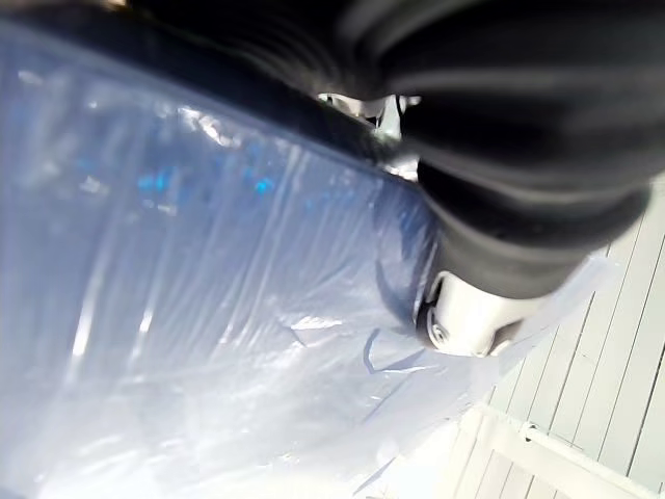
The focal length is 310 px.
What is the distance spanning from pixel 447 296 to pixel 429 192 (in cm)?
3.3

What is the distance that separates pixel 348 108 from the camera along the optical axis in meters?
0.069

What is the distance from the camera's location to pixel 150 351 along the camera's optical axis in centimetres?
6.5

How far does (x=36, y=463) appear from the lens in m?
0.063

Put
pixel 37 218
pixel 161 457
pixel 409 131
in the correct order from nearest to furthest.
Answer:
pixel 37 218, pixel 409 131, pixel 161 457

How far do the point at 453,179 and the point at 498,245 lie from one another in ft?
0.063

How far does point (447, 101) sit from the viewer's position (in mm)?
60

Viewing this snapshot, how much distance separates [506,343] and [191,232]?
0.337ft

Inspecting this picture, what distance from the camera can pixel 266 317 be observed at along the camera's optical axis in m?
0.073

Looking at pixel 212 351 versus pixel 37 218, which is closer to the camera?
pixel 37 218

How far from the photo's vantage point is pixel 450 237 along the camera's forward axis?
0.078 m

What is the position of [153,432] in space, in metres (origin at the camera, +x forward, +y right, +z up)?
(0.078, -0.047, -0.043)

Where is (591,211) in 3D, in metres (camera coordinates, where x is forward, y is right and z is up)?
(0.064, 0.051, 0.010)

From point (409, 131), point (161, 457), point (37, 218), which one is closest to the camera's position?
point (37, 218)

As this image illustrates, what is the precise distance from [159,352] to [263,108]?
0.053 m

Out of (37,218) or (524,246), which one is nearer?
(37,218)

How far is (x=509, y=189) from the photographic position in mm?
65

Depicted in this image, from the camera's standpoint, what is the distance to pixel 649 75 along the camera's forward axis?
0.037 metres

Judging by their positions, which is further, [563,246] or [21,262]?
[563,246]

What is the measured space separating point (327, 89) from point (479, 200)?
0.041 m

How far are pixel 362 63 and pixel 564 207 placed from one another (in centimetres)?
5.3

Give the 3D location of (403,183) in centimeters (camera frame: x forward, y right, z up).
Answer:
(6.6, 1.3, 1.6)

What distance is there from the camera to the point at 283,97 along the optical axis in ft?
0.176
